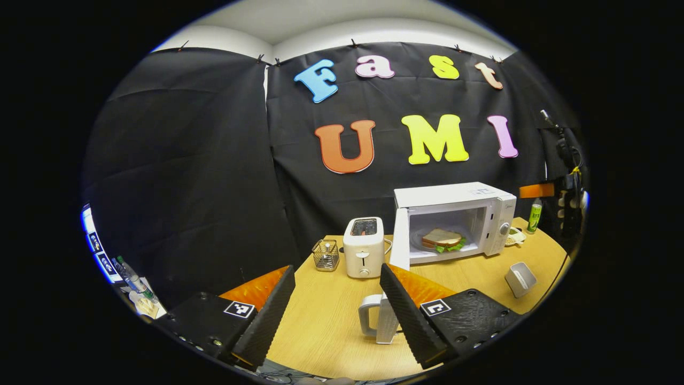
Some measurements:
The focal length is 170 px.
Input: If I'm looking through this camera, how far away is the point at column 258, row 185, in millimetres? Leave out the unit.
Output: 719
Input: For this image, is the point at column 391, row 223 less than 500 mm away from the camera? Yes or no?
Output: No.
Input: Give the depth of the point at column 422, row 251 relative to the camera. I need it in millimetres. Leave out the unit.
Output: 483
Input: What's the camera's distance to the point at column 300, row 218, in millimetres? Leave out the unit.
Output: 859
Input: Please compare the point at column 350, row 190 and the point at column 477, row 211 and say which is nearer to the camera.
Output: point at column 477, row 211
